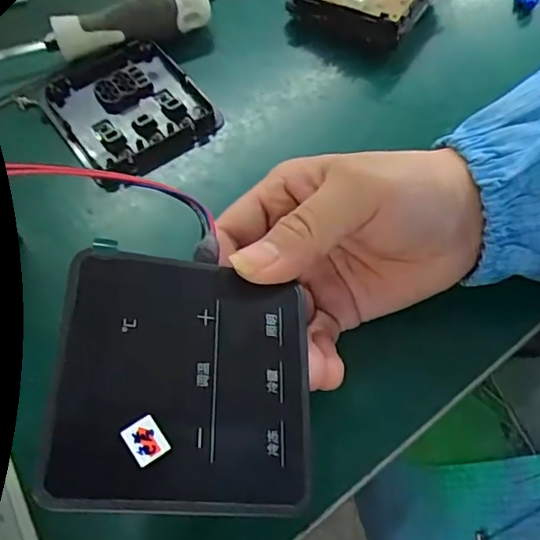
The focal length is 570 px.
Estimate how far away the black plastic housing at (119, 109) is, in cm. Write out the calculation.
Edges: (73, 154), (185, 73)
Physical span: about 8.3 cm
Span in the image = sqrt((185 - 73)^2 + (154 - 73)^2) = 138 px
Depth = focal length * physical span / span in the image = 570 * 8.3 / 138 = 34.3 cm
